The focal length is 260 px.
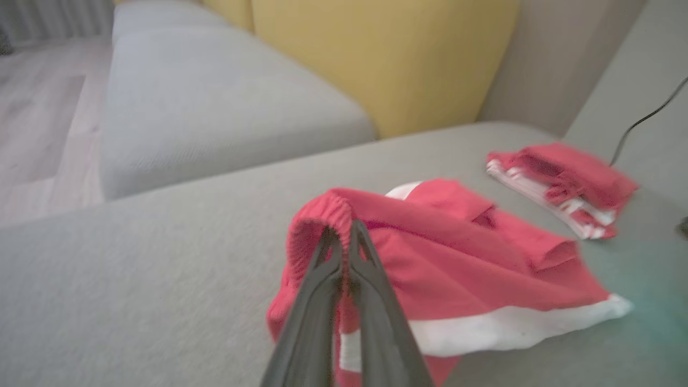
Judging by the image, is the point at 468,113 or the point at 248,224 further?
the point at 468,113

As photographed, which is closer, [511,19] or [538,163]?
[538,163]

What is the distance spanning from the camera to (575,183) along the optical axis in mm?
317

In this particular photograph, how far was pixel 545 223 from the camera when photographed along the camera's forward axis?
0.31 m

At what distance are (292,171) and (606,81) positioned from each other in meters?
0.91

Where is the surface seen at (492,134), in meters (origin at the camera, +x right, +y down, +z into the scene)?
(0.310, -0.150, 0.545)

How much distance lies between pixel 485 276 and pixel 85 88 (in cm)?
211.2

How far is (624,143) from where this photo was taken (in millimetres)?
686

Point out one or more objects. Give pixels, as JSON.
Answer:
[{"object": "red waistband", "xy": [323, 214]}]

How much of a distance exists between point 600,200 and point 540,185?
2.55 inches

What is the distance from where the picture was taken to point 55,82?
1.45 m

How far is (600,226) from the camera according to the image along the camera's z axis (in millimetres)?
300

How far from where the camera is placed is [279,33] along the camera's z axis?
1035mm

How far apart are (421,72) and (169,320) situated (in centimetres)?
60.4

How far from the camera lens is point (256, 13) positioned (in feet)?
3.88

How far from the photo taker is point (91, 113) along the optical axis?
1.20 meters

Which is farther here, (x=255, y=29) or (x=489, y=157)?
(x=255, y=29)

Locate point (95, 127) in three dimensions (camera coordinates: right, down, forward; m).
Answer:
(-1.085, -0.341, 1.101)
